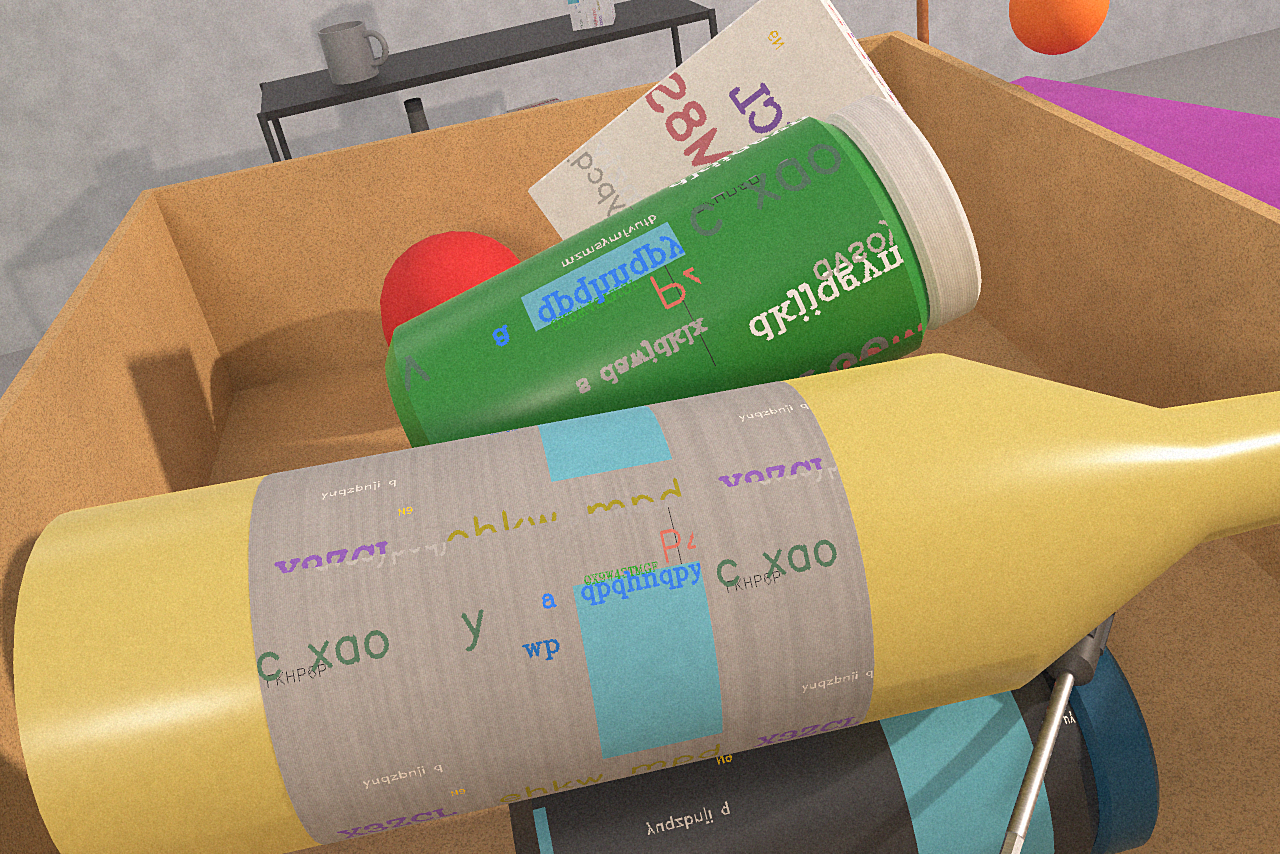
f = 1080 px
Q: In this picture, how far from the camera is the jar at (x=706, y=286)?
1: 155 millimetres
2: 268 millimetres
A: 2
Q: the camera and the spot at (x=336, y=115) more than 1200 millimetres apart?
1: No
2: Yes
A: 2
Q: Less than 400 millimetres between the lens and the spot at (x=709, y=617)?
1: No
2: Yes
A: 2
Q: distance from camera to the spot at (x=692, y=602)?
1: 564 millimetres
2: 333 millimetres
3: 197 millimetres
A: 3
